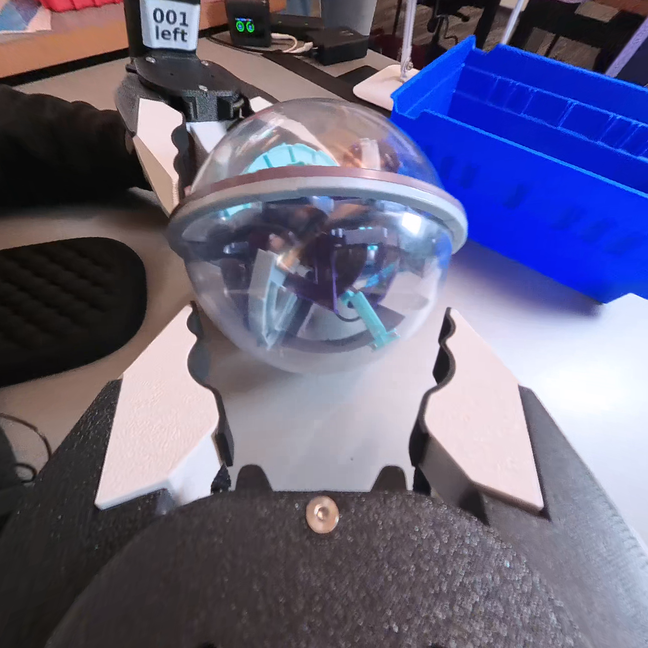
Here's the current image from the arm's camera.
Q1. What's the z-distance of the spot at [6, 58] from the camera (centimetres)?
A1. 37.7 centimetres

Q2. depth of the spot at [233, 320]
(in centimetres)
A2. 12.6 centimetres

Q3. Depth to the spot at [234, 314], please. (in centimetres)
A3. 12.4 centimetres

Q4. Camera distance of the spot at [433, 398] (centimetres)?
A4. 7.8 centimetres

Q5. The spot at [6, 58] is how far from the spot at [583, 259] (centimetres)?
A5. 75.7 centimetres

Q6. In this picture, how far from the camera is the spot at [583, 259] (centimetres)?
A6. 25.4 centimetres

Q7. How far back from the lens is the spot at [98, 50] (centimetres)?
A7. 43.6 centimetres

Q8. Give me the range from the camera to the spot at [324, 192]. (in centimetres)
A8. 9.4 centimetres

